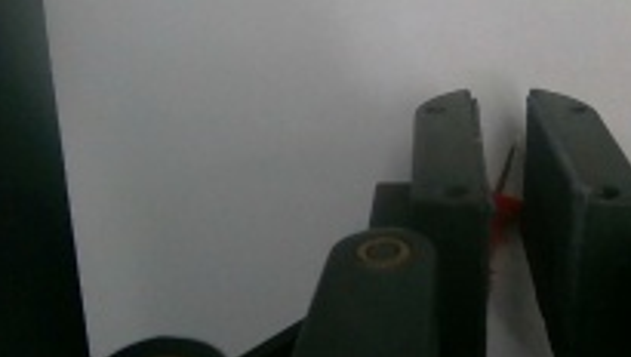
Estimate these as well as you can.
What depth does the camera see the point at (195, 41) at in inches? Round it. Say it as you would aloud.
Five inches.
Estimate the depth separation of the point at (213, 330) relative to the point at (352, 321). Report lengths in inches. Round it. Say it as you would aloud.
Two inches.
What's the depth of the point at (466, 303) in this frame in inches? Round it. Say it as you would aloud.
Three inches.
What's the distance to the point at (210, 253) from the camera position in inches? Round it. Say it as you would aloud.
Five inches.
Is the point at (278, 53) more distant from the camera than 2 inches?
Yep.
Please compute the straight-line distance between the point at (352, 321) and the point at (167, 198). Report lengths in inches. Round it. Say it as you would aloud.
Three inches.
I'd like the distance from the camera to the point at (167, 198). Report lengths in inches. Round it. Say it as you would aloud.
Five inches.
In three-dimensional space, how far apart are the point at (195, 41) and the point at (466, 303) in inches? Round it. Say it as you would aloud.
Three inches.
